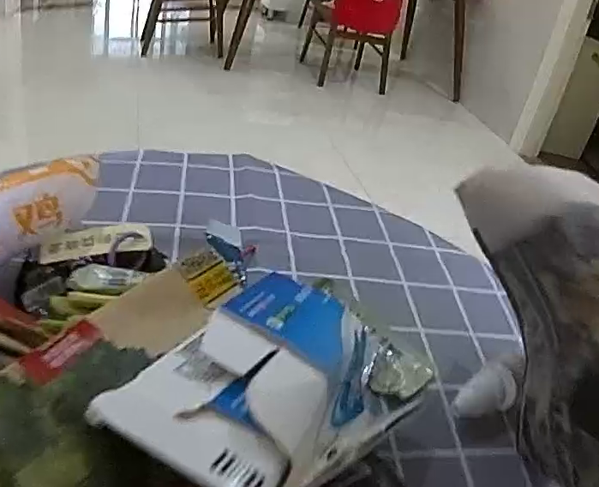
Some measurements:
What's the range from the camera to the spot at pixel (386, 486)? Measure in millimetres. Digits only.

176

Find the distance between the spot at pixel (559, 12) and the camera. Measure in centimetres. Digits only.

218.8

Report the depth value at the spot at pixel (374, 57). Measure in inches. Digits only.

130.2

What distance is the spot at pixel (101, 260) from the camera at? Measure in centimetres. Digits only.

23.8

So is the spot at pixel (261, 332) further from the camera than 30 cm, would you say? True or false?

False.

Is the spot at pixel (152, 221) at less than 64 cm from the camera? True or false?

True.

